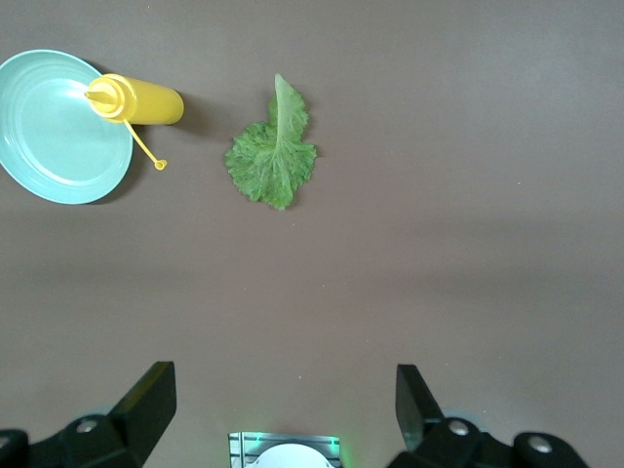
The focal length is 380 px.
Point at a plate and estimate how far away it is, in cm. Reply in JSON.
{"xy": [68, 155], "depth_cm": 52.9}
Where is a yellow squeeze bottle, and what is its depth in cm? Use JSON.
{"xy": [122, 99], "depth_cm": 36.9}
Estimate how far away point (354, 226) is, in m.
0.550
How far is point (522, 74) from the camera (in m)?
0.485
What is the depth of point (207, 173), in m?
0.536
